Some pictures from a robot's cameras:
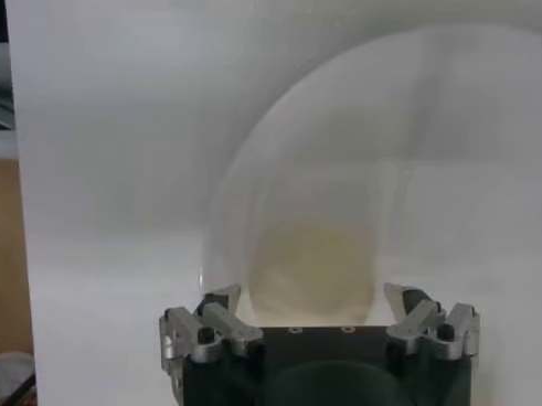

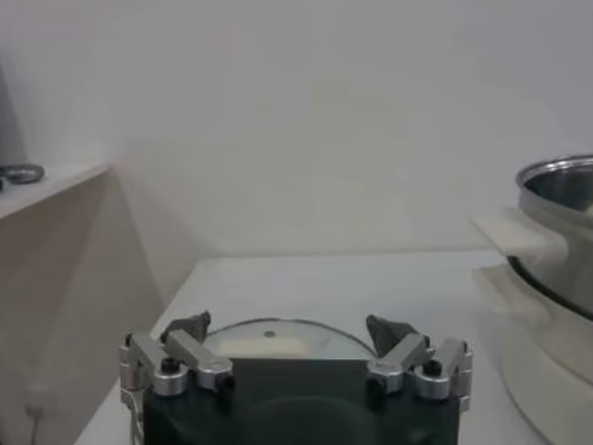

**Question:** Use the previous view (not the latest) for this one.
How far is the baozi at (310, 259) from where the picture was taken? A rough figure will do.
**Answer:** 0.23 m or so.

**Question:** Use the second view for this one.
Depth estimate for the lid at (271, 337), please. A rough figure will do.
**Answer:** Its depth is about 0.53 m.

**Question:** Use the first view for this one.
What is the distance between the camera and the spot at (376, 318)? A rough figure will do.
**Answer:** Close to 0.24 m.

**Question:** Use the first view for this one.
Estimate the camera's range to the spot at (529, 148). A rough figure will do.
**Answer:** About 0.22 m.

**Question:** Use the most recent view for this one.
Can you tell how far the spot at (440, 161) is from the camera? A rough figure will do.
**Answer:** 0.71 m from the camera.

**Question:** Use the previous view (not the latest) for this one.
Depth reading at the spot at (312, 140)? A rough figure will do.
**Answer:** 0.22 m, roughly.

